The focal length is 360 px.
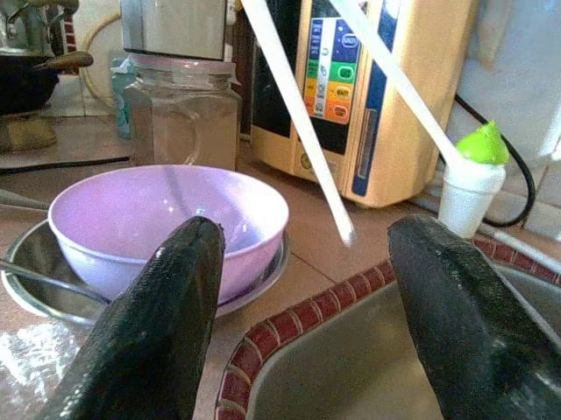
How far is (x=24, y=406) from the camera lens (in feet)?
0.535

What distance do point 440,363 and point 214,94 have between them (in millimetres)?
374

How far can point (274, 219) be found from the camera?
23.9 centimetres

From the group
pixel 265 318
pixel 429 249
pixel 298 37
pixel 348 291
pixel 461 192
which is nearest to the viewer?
pixel 429 249

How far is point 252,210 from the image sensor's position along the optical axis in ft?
0.878

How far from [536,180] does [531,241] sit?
2.67 inches

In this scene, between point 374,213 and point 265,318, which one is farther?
point 374,213

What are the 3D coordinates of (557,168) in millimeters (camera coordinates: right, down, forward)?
(290, -38, 369)

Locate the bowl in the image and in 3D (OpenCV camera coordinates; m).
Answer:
(166, 214), at (-0.088, 0.008, 0.273)

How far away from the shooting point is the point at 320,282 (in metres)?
0.277

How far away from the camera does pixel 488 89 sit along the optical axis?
1.332ft

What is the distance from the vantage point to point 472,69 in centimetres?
41.4

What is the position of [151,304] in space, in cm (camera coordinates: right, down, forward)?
(-2.3, 1.8, 6.2)

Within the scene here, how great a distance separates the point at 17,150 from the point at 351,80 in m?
0.460

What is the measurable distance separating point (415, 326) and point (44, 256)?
238 mm

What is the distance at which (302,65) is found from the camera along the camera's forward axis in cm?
39.4

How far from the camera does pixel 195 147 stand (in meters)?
0.407

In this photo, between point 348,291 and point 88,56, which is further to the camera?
point 88,56
